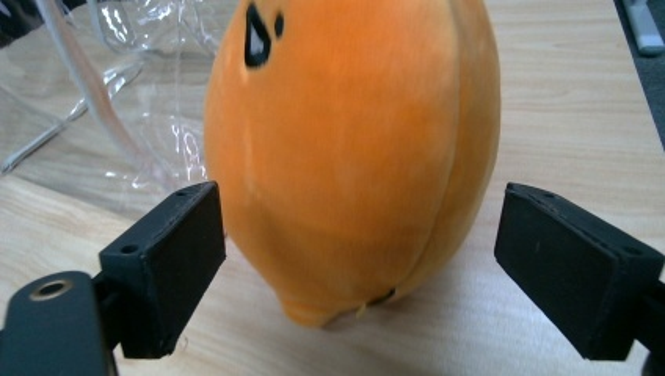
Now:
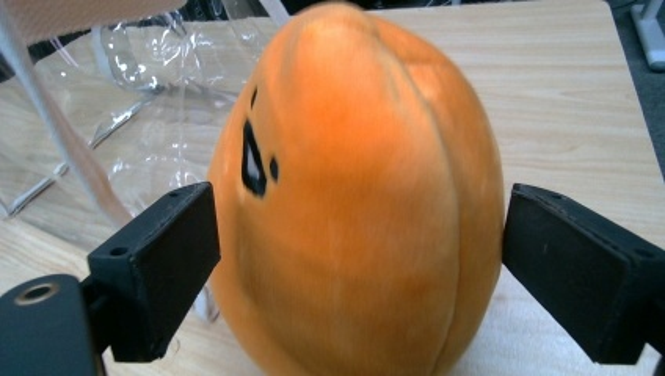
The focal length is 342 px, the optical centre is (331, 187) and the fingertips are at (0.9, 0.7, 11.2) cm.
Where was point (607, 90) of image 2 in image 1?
[599, 41]
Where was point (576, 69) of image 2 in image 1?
[569, 24]
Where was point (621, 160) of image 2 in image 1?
[612, 101]
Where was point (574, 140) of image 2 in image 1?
[567, 85]
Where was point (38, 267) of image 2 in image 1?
[34, 217]
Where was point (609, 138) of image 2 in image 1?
[600, 83]
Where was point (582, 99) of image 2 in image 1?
[574, 50]
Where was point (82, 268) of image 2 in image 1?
[78, 218]
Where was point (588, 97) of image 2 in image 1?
[581, 48]
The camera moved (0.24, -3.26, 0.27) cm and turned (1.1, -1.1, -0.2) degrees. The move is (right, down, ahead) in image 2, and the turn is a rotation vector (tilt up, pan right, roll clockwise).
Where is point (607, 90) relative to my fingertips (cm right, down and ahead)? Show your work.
Same point in image 1: (599, 41)
Lens distortion: small
With the camera's turn undone = (599, 41) rotated by (-1.1, 1.1, 0.2) degrees = (608, 47)
Parallax in y = 47 − 90 = -43 px
Pixels from centre = 47 − 187 = -140 px
Depth = (focal length × move down − pixels from centre × move ahead) / parallax = (342 × (-3.26) − (-140) × 0.27) / (-43) = (-1114.92 − (-37.8)) / (-43) = -1077.12 / (-43) = 25.0 cm
Right of the camera ≈ 20.4 cm
Down from the camera ≈ -7.2 cm
Offset = (right, down, depth) − fingertips = (20.4, -7.2, 25.0) − (0.9, 0.7, 11.2) = (19.5, -7.9, 13.8) cm
Between the fingers? no
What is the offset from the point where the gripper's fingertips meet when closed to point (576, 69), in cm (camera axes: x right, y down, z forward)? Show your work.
Same point in image 1: (569, 24)
Lens distortion: small
With the camera's turn undone = (569, 24) rotated by (-1.1, 1.1, 0.2) degrees = (577, 31)
Parallax in y = 31 − 69 = -38 px
Pixels from centre = 31 − 187 = -156 px
Depth = (focal length × move down − pixels from centre × move ahead) / parallax = (342 × (-3.26) − (-156) × 0.27) / (-38) = (-1114.92 − (-42.12)) / (-38) = -1072.8 / (-38) = 28.2 cm
Right of the camera ≈ 20.4 cm
Down from the camera ≈ -9.9 cm
Offset = (right, down, depth) − fingertips = (20.4, -9.9, 28.2) − (0.9, 0.7, 11.2) = (19.5, -10.6, 17.0) cm
Between the fingers? no
